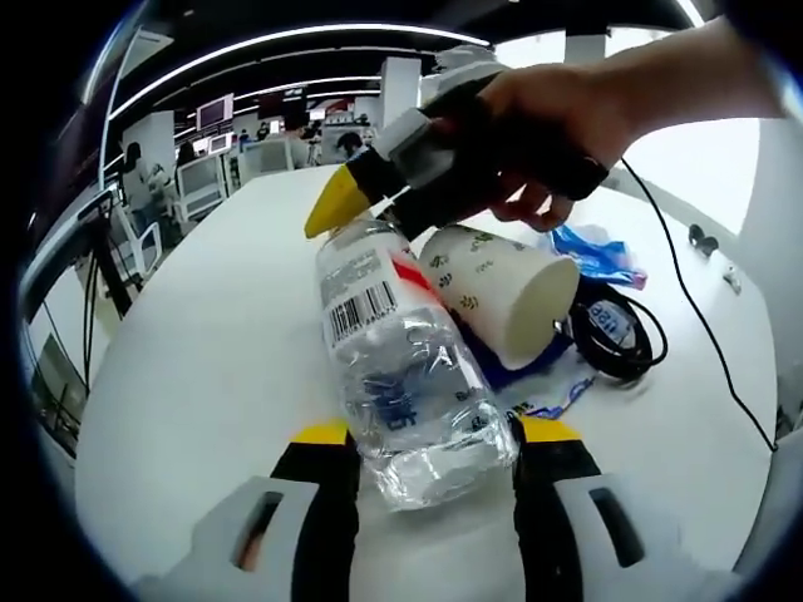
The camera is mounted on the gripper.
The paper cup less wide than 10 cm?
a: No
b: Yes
b

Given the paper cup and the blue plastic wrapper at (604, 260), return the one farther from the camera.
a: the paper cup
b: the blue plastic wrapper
b

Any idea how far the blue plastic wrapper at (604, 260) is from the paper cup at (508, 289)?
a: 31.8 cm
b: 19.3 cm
b

